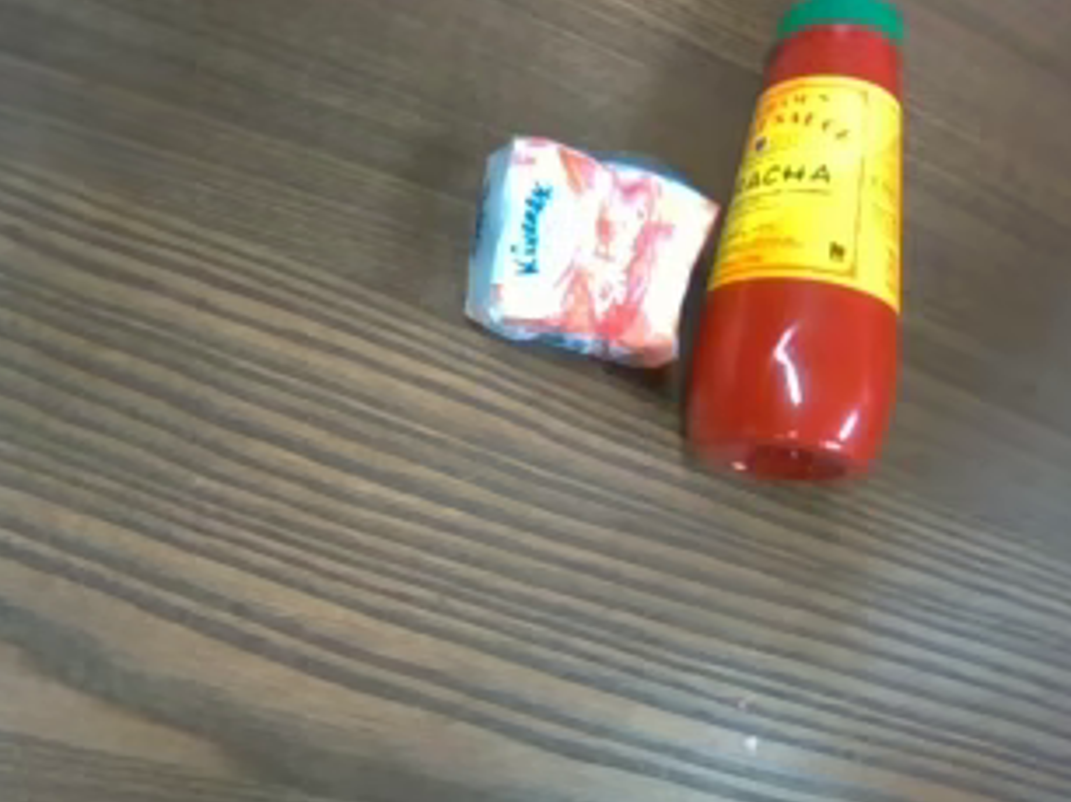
If tape were laid horizontally from the left edge of the picture, which would it reach using less tape, the bottle at (x=789, y=390) or the package?
the package
Would pushing the bottle at (x=789, y=390) to the right, as seen from the camera, move it toward the package?
no
Sweeping a ruler's edge top-to-bottom across the picture, which object does it meet first, the package or the bottle at (x=789, y=390)?
the package
